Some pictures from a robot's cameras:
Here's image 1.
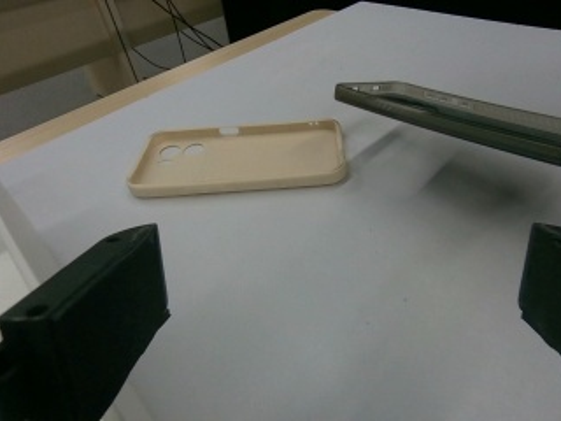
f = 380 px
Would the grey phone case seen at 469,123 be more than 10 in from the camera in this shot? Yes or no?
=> No
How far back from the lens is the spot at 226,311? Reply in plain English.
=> Approximately 8.4 in.
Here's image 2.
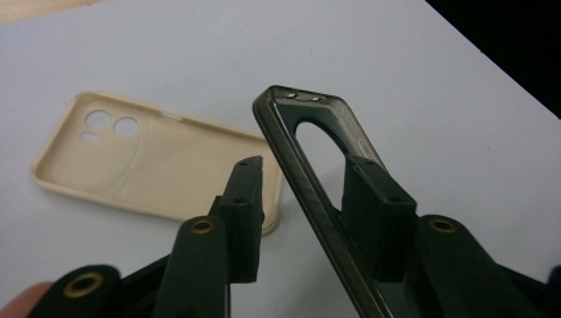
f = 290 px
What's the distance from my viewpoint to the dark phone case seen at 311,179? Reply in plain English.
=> Roughly 4.3 in.
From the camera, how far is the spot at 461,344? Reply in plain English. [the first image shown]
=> Around 7.1 in.
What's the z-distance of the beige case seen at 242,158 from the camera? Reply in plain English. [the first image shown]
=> That's 12.5 in.
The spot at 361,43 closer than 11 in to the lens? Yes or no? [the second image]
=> No
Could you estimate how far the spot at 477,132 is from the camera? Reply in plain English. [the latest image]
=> Estimated at 12.4 in.
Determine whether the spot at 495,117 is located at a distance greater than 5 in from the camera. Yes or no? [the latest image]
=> Yes
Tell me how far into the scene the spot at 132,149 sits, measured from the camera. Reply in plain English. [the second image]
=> The spot at 132,149 sits about 8.5 in away.
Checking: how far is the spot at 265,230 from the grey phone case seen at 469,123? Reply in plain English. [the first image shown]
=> It comes to 5.5 in.
